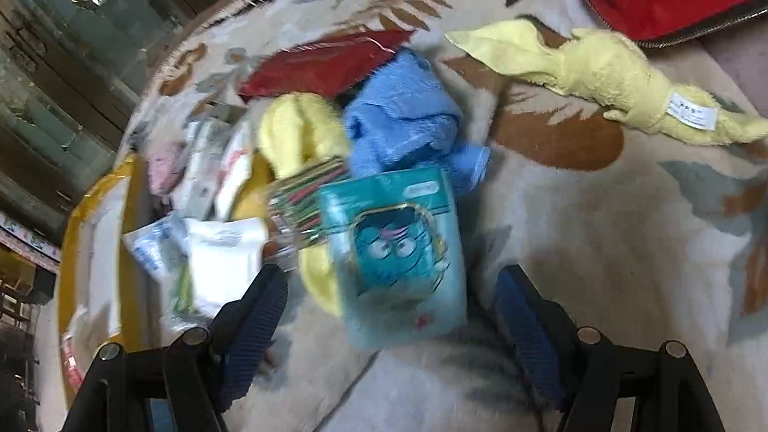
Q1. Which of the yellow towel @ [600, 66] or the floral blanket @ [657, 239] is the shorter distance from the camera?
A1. The floral blanket.

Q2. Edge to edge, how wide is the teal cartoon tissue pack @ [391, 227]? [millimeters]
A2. Roughly 53 mm.

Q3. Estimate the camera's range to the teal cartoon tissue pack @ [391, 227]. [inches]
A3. Roughly 5.4 in.

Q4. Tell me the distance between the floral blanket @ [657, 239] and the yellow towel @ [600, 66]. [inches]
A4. Roughly 3.8 in.

